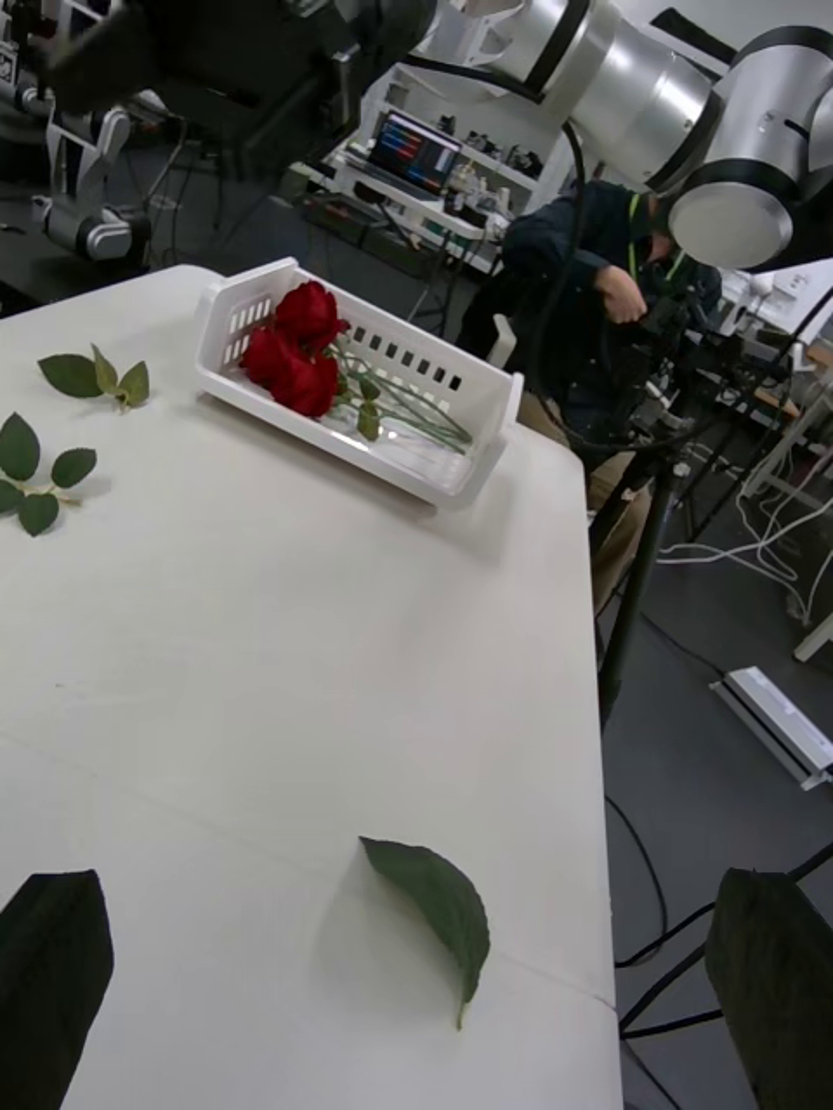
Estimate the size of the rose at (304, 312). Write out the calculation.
True size ≈ 7.6 cm
Endpoints: (285, 298), (335, 335)
Size in the image = √((335 - 285)² + (335 - 298)²) = 62 px
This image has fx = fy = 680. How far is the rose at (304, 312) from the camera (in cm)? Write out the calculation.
Distance = focal length · true size / size in the image = 680 · 7.6 / 62 = 83.4 cm
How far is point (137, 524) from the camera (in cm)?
57.0
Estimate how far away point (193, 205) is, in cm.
382.9
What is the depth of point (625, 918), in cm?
148.9
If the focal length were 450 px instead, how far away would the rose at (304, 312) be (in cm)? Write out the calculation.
Distance = focal length · true size / size in the image = 450 · 7.6 / 62 = 55.2 cm
